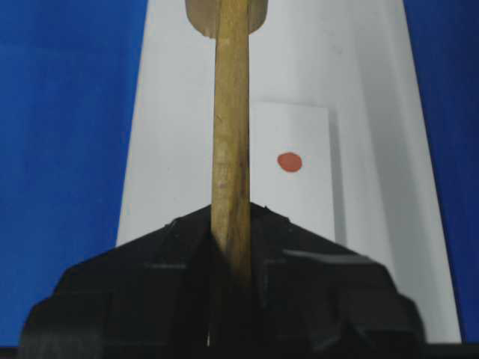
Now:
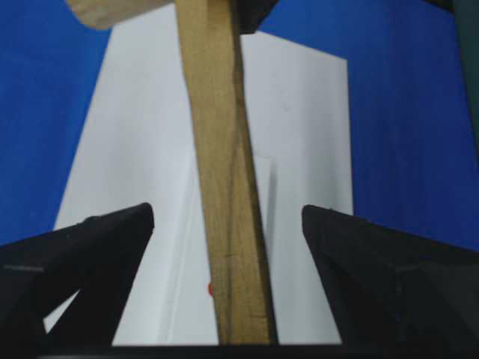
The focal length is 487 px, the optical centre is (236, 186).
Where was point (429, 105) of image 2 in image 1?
out of view
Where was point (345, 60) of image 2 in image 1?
out of view
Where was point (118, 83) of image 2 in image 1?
[161, 60]
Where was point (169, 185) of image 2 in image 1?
hidden
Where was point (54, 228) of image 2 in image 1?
[121, 212]
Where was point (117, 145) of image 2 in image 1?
[168, 122]
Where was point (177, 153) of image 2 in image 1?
hidden
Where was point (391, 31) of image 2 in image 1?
out of view
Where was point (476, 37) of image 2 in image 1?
out of view
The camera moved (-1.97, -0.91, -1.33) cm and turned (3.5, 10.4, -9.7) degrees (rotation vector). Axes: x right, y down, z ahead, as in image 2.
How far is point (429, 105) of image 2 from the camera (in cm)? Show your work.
Match in image 1: out of view, so can't triangulate
Depth by eye ≈ 52.4 cm
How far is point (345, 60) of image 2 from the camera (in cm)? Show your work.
Match in image 1: out of view, so can't triangulate
Depth by eye ≈ 50.9 cm
